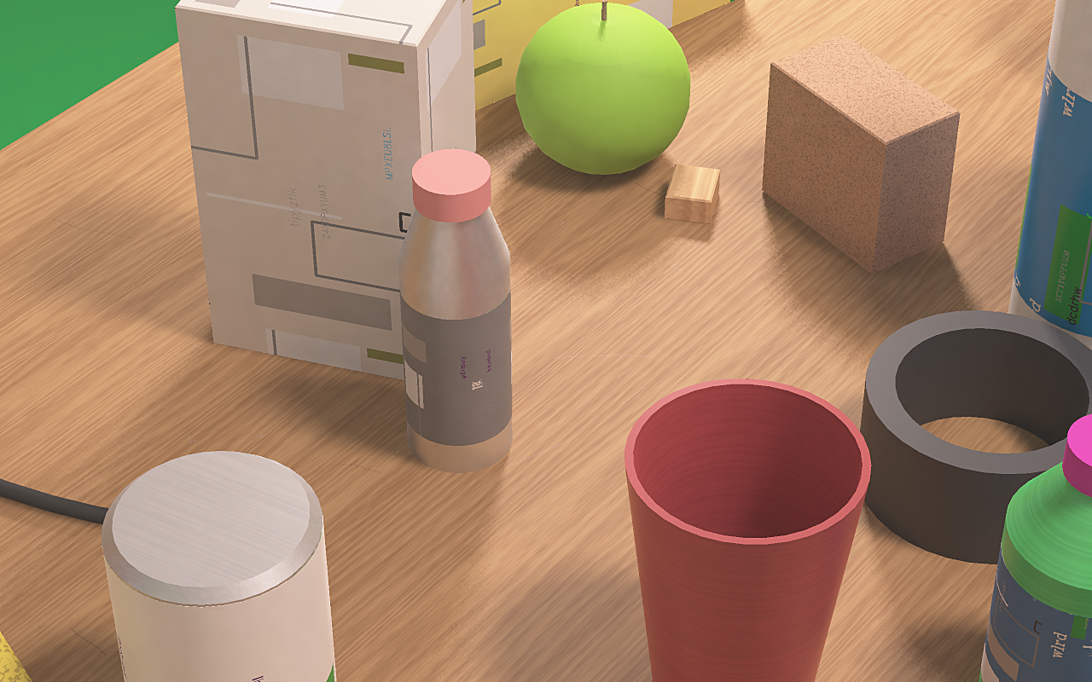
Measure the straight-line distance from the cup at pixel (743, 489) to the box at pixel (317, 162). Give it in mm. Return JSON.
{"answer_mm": 224}
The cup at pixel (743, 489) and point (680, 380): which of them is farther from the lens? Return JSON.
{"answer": "point (680, 380)"}
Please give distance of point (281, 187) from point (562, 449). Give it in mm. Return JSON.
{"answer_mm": 158}
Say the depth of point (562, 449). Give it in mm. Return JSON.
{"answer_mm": 1000}
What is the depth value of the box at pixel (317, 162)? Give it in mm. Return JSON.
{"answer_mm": 973}
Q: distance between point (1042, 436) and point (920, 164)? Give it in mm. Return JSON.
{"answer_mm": 139}
